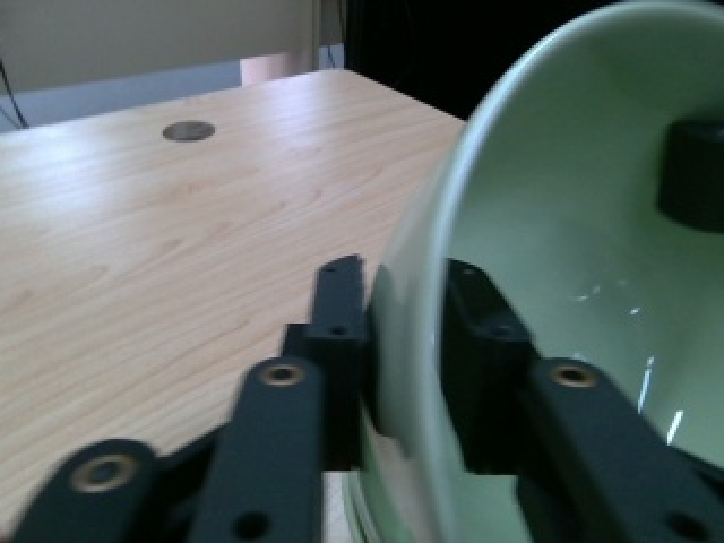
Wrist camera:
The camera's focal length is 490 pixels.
In camera coordinates, the bowl at pixel 600,281 has a depth of 15.4cm.
Between pixel 227,207 and pixel 240,44, the one that lies farther from the camera is pixel 240,44.
Checking pixel 313,222 against pixel 100,64, the one with less depth is pixel 313,222.
Of pixel 240,331 and pixel 48,471, the lower depth value goes to pixel 48,471.
Going straight from pixel 313,222 to the bowl at pixel 600,281 covers 23.4cm.
Seen from the camera, pixel 616,521 lies at a depth of 4.7cm.
